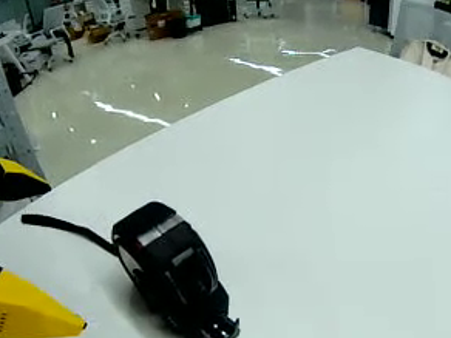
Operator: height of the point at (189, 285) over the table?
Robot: 0.055 metres
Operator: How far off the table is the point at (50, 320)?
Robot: 0.111 metres
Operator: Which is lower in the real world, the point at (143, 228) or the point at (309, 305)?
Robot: the point at (309, 305)
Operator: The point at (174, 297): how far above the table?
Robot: 0.050 metres
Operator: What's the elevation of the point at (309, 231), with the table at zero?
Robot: 0.000 metres
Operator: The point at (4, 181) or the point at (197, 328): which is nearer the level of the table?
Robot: the point at (197, 328)
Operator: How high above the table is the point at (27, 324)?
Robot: 0.114 metres
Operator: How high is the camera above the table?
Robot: 0.228 metres
